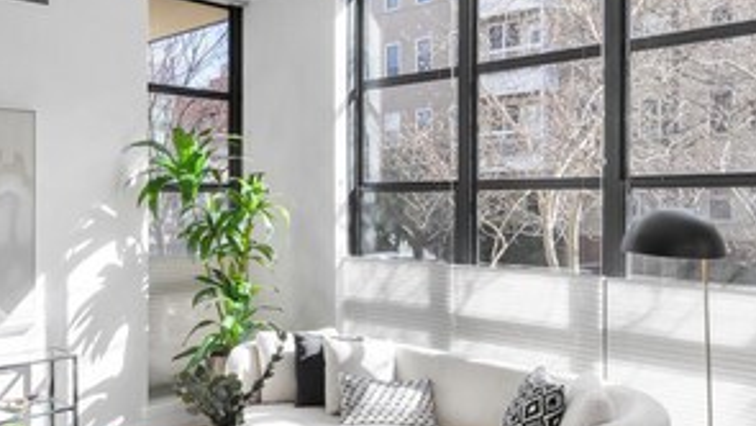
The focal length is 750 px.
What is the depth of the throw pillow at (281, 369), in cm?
406.6
